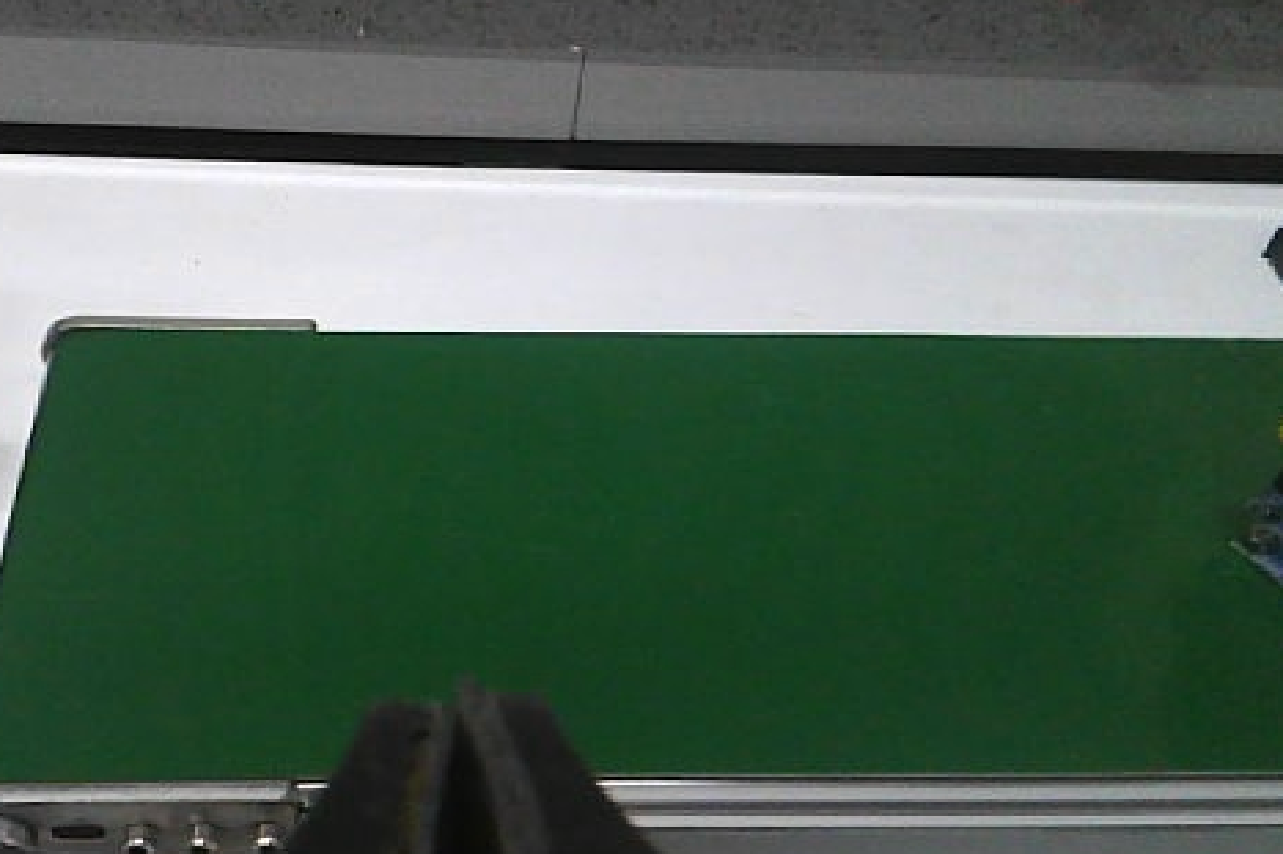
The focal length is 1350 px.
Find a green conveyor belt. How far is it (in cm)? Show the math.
Position in the image: (762, 553)
Opposite edges: (6, 557), (1237, 557)
Apparent size = 1237 - 6 = 1231 px
Actual size ~ 32.1 cm
Depth = focal length * actual size / apparent size = 1350 * 32.1 / 1231 = 35.2 cm
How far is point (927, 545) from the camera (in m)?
0.36
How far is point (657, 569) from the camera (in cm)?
35.0
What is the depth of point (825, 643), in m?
0.34
